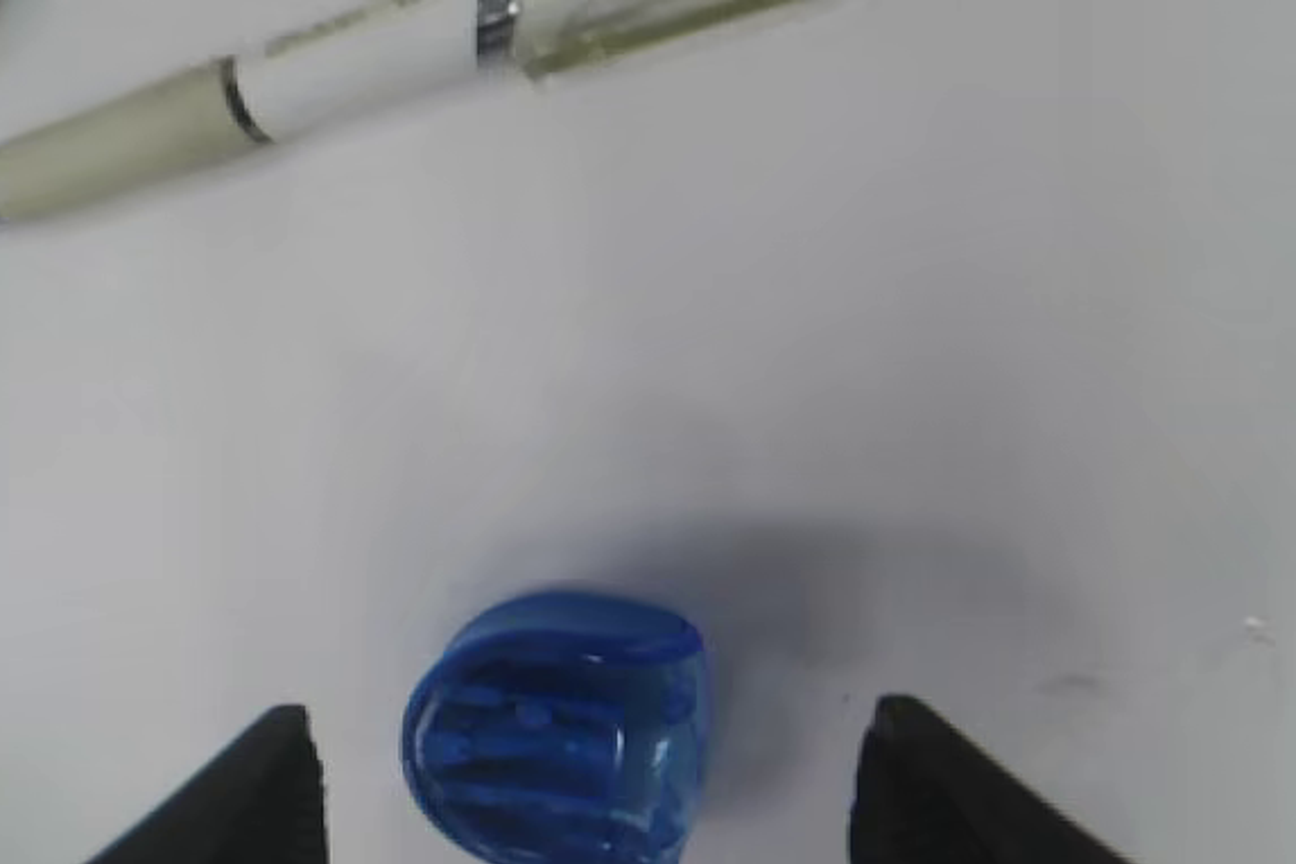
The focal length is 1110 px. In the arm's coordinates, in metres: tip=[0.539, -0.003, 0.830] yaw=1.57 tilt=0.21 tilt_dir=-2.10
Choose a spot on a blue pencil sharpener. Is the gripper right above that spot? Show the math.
Blue pencil sharpener: at (562, 742)
Going straight down, the gripper lands at: (612, 636)
Error right in the image ~ -0.006 m
Error up in the image ~ -0.015 m
Image right, in the arm's axes = (cos(yaw), sin(yaw)) = (cos(1.57), sin(1.57)) = (0.001, 1.000)
Image up, in the arm's axes = (-sin(yaw), cos(yaw)) = (-1.000, 0.001)
Move = error right * image right + error up * image up = -0.006 * (0.001, 1.000) + (-0.015) * (-1.000, 0.001) = (0.015, -0.006) m
Goal = tip + move = (0.539, -0.003) + (0.015, -0.006) = (0.554, -0.009) m
Length of the move = sqrt(0.015**2 + (-0.006)**2) = 0.016 m
Lined up (within 0.02 m)? 0.016 < 0.02, so yes
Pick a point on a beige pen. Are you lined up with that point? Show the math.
Beige pen: at (249, 102)
Going straight down, the gripper lands at: (612, 636)
Error right in the image ~ -0.051 m
Error up in the image ~ 0.065 m
Image right, in the arm's axes = (cos(yaw), sin(yaw)) = (cos(1.57), sin(1.57)) = (0.001, 1.000)
Image up, in the arm's axes = (-sin(yaw), cos(yaw)) = (-1.000, 0.001)
Move = error right * image right + error up * image up = -0.051 * (0.001, 1.000) + 0.065 * (-1.000, 0.001) = (-0.065, -0.051) m
Goal = tip + move = (0.539, -0.003) + (-0.065, -0.051) = (0.474, -0.054) m
Length of the move = sqrt((-0.065)**2 + (-0.051)**2) = 0.083 m
Lined up (within 0.02 m)? 0.083 >= 0.02, so no
